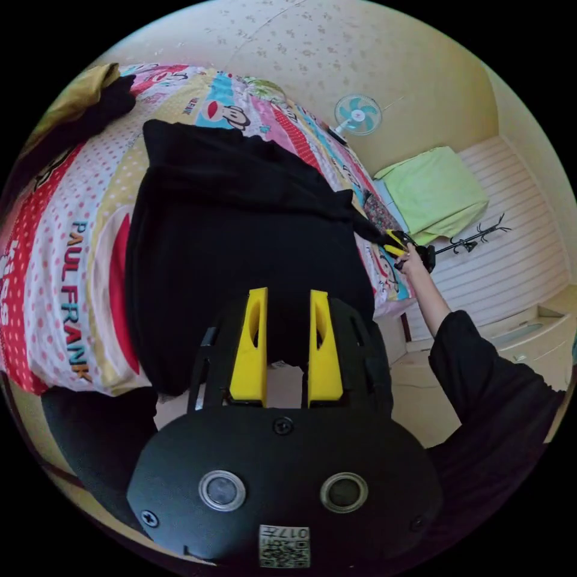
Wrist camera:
Which is nearer to the camera, would you say: pixel <244, 345> or pixel <434, 213>?
Answer:
pixel <244, 345>
Which is nearer to the camera, would you say: pixel <330, 369> or pixel <341, 148>?
Answer:
pixel <330, 369>
Which is nearer to the camera, would you say: pixel <371, 204> or pixel <235, 327>?
Answer:
pixel <235, 327>
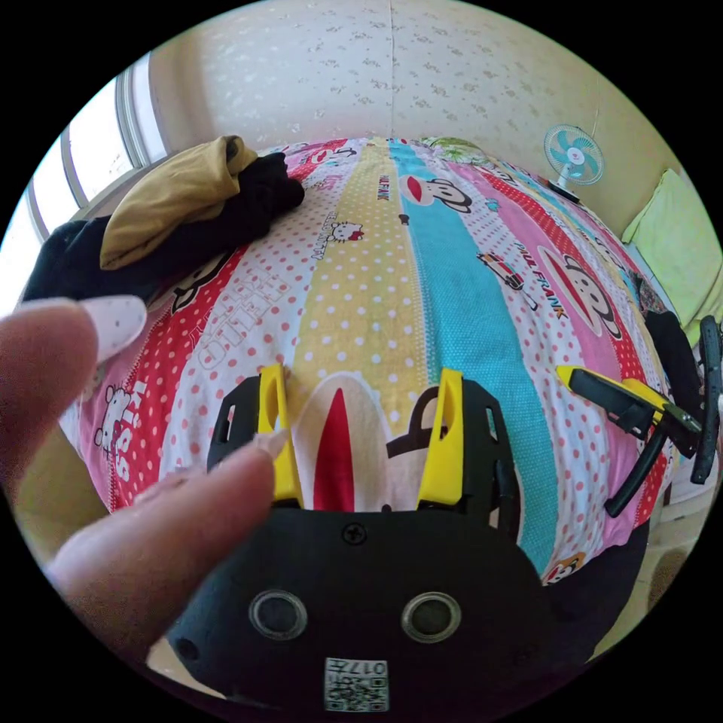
Which is nearer to the camera, would you say: pixel <347, 337> or pixel <377, 234>?
Answer:
pixel <347, 337>
Which is nearer to the camera, would you say: pixel <312, 505> or pixel <360, 206>?
Answer:
pixel <312, 505>
Which is nearer to the camera, would you say: pixel <359, 414> or pixel <468, 330>?
Answer:
pixel <359, 414>
